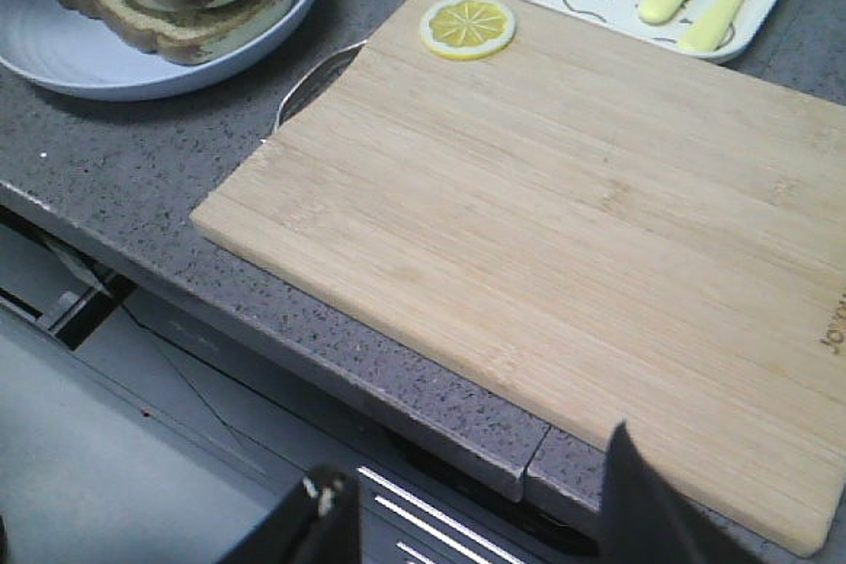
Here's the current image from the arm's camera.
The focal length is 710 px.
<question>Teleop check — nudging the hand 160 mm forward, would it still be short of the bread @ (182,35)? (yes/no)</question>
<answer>yes</answer>
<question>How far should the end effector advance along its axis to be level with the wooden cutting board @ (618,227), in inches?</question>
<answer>10 in in the pointing direction.</answer>
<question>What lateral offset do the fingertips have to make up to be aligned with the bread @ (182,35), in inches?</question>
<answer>Roughly 7 in to the left for the bread @ (182,35).</answer>
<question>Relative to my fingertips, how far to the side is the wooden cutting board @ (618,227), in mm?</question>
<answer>Close to 74 mm to the right.</answer>
